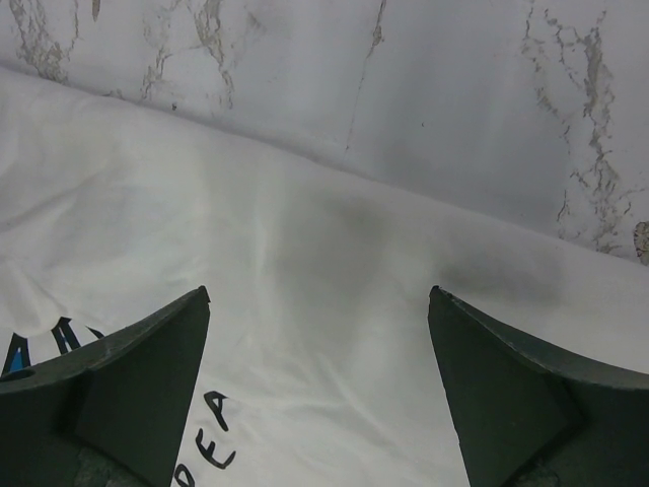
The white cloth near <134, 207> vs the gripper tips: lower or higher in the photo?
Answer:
higher
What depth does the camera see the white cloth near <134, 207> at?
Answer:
19.5 centimetres
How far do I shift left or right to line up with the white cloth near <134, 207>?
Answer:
left: 9.1 centimetres
